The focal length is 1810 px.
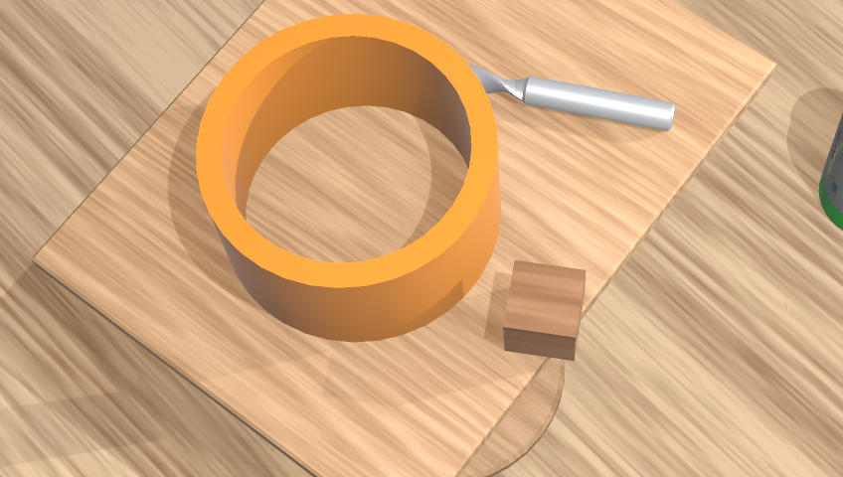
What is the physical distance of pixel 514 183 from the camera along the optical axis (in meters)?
0.593

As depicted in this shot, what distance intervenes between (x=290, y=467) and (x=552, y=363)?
12.2cm

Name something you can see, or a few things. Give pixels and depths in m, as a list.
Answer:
- cube (544, 310): 0.551 m

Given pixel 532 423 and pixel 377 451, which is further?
pixel 532 423

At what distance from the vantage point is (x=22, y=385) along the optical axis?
807 mm

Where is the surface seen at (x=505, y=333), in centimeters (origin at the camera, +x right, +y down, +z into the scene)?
(2.6, 2.9, 55.5)

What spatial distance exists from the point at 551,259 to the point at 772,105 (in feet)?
0.954

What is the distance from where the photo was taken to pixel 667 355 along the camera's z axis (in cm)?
79.4

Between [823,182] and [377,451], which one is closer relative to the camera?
[377,451]

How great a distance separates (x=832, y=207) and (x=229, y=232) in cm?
35.6

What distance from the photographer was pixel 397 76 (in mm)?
582

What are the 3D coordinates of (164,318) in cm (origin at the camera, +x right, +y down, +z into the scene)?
(-8.3, 2.6, 58.2)

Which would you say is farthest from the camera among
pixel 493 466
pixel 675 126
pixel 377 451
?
pixel 493 466

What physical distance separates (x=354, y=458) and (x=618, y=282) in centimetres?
27.5

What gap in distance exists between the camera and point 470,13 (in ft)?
2.028

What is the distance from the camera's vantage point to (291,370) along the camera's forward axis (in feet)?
1.878

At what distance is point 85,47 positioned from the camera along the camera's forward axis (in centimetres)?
87.2

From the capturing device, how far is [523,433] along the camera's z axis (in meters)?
0.776
